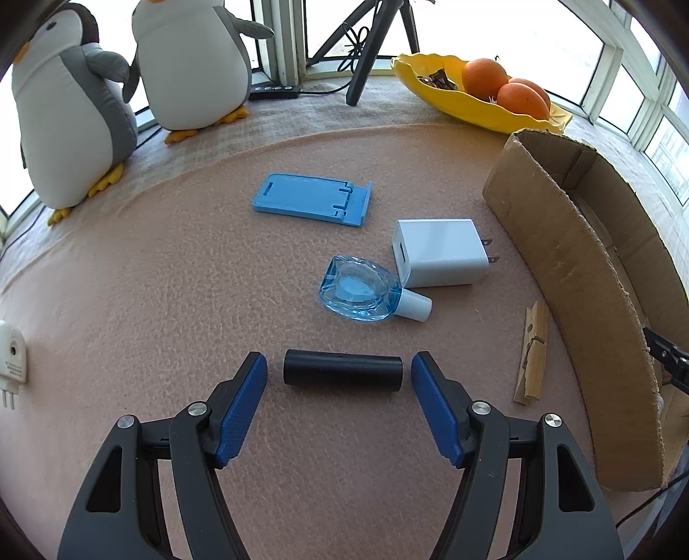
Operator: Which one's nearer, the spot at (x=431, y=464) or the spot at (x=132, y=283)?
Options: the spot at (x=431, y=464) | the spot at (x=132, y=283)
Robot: the spot at (x=431, y=464)
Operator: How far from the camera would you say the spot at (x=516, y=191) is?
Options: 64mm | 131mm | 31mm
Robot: 131mm
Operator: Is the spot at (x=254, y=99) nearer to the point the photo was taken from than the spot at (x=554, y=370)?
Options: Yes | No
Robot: No
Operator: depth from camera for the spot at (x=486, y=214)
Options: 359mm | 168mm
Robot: 168mm
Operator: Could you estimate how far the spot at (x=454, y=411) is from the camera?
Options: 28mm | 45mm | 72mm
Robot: 72mm
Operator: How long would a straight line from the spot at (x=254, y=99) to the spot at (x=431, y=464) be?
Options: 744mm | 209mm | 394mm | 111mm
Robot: 394mm
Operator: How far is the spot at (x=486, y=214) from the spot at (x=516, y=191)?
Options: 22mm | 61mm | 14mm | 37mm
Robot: 37mm
